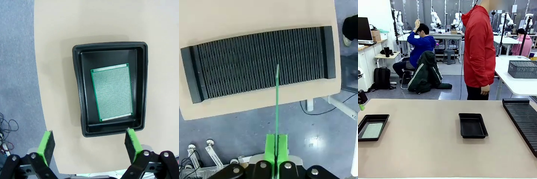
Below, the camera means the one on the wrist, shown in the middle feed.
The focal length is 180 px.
For this image, determine the depth of pixel (264, 1). -> 51.8 centimetres.
If I drew a straight line from the long black ribbed rack at pixel (239, 61) to pixel (322, 145), how long would it be? -> 156.0 centimetres.
how far away is pixel (264, 1) from pixel (303, 104) -> 121.0 centimetres.
